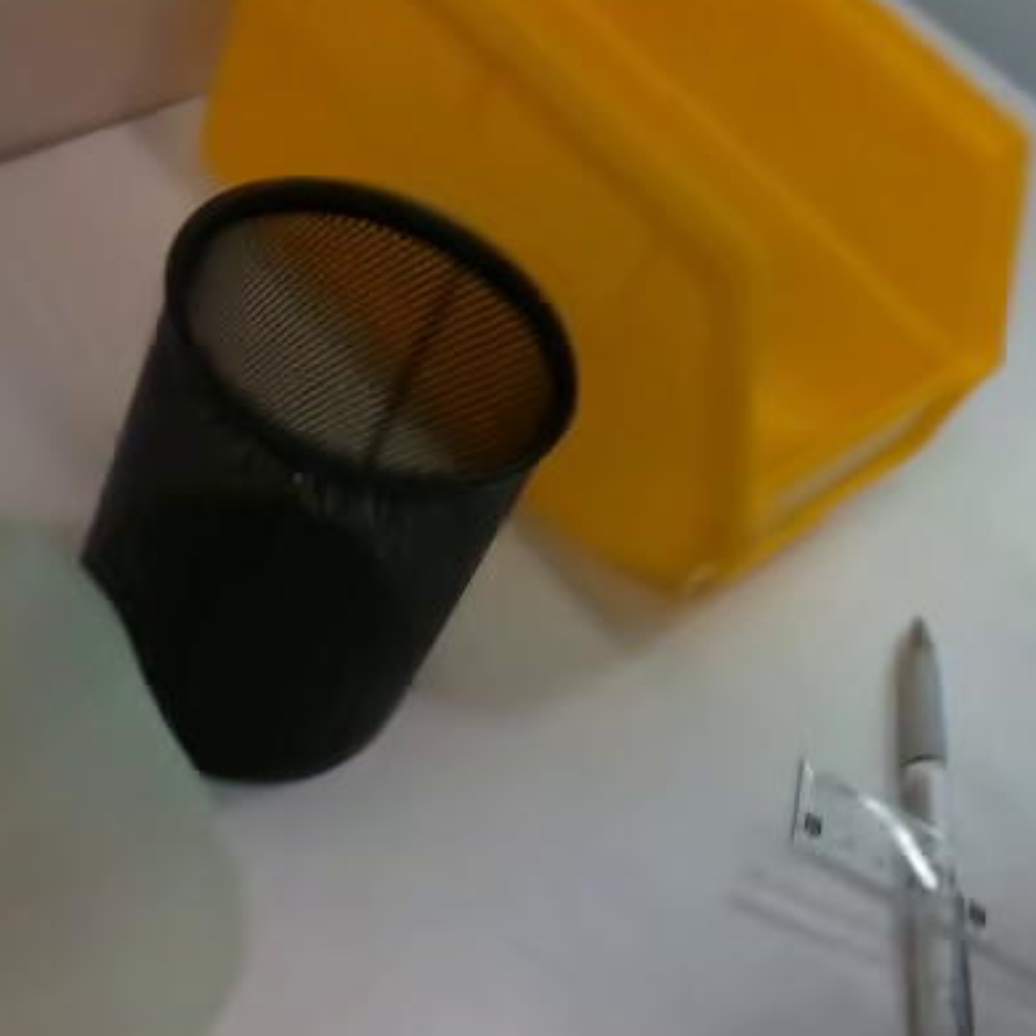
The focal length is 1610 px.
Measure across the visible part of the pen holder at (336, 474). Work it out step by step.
Actual size: about 7.7 cm
Edge pixels: (139, 383), (468, 584)
Size in pixels = sqrt((468 - 139)^2 + (584 - 383)^2) = 386 px
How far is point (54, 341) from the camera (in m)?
0.42
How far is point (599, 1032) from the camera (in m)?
0.35
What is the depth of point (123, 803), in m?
0.29
